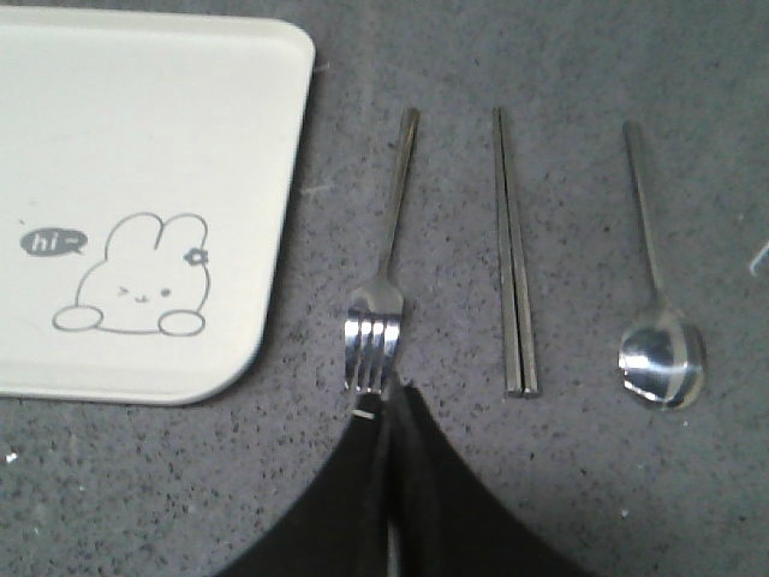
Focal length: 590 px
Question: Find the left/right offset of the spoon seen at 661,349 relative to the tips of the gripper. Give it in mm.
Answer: 121 millimetres to the right

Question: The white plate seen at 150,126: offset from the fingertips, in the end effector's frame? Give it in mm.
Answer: 137 millimetres to the left; 30 millimetres up; 250 millimetres forward

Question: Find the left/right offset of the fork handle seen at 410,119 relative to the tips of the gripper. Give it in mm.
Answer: 12 millimetres to the right

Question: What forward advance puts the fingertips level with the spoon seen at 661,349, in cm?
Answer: 14 centimetres

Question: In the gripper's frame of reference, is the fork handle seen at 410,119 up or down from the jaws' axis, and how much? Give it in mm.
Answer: 34 millimetres up

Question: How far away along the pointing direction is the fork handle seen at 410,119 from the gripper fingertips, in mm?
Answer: 262 millimetres

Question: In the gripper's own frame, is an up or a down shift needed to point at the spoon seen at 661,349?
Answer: down

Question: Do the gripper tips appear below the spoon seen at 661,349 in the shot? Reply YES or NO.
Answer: YES

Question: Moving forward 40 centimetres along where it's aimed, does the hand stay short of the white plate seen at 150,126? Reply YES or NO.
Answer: NO

